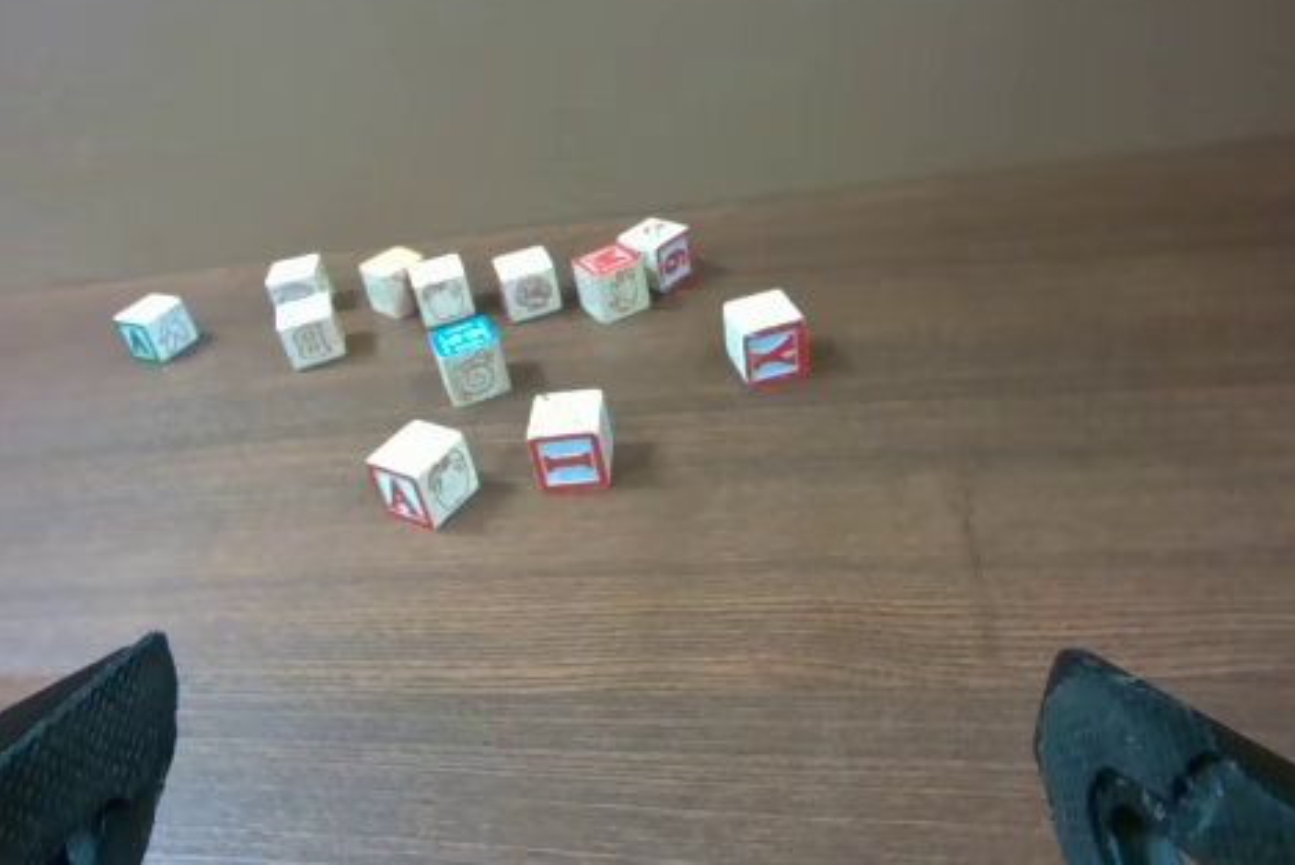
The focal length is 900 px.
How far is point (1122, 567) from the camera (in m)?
0.291
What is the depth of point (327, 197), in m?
0.622
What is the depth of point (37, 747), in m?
0.073
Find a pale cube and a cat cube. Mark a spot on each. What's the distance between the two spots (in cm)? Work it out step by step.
Pale cube: at (526, 266), depth: about 49.8 cm
Cat cube: at (158, 330), depth: about 53.4 cm
Gap in the image plane: about 22.6 cm
Depth gap = 53.4 - 49.8 = 3.6 cm
Straight-line distance = sqrt(gap in the image plane^2 + depth gap^2) = sqrt(22.6^2 + 3.6^2) = 22.9 cm
